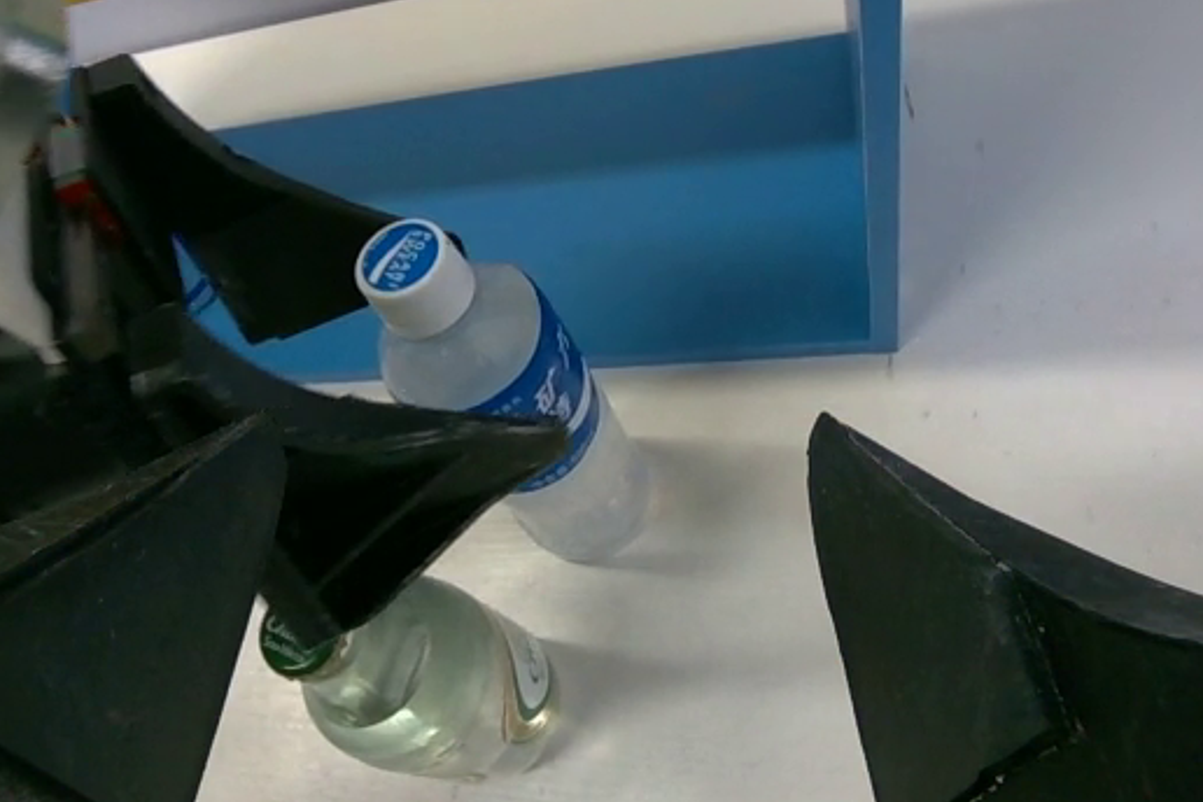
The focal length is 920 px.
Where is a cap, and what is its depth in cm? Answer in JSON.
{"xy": [418, 280], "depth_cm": 26.4}
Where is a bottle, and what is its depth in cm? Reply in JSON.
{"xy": [474, 339], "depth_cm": 28.5}
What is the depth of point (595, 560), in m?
0.424
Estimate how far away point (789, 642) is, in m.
0.383
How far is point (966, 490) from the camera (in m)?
0.391
